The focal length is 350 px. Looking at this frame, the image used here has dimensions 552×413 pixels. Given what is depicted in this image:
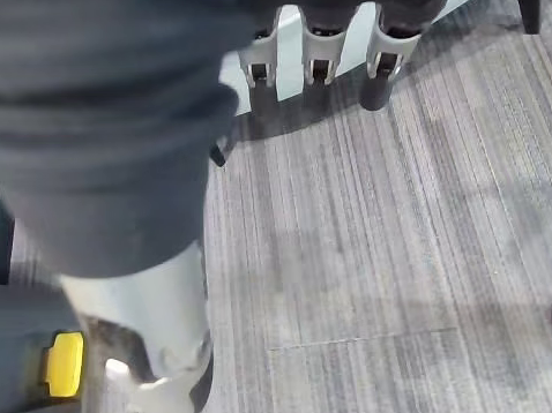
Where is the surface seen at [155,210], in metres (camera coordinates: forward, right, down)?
(0.068, -0.024, 0.001)

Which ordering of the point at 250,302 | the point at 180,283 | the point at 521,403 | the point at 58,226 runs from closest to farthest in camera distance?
the point at 58,226, the point at 180,283, the point at 521,403, the point at 250,302

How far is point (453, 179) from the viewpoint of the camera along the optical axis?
0.608 meters

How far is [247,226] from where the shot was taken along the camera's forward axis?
2.400 feet

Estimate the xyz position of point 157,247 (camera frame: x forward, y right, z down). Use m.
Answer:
(0.080, -0.027, 0.009)

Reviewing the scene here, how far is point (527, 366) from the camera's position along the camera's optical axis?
499mm

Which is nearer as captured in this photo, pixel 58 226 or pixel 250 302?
pixel 58 226

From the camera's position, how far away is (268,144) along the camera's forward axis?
784 millimetres

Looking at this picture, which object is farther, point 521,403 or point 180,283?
point 521,403

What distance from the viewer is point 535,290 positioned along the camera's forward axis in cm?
52.2

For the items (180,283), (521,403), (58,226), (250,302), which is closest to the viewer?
(58,226)

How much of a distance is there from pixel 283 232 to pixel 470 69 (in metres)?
0.470

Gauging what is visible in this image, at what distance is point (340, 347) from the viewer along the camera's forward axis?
0.589m

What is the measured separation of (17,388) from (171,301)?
0.723 metres

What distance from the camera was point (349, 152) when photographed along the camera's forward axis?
69.6 centimetres

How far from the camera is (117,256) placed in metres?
0.072

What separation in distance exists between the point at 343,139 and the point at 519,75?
1.061ft

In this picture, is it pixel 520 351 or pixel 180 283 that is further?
pixel 520 351

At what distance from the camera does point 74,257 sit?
2.74 inches

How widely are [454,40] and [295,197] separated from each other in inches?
17.43

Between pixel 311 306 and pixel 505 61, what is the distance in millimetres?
571

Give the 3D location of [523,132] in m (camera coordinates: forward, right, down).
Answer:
(0.593, 0.419, -0.126)

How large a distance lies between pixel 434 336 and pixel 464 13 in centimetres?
62.8
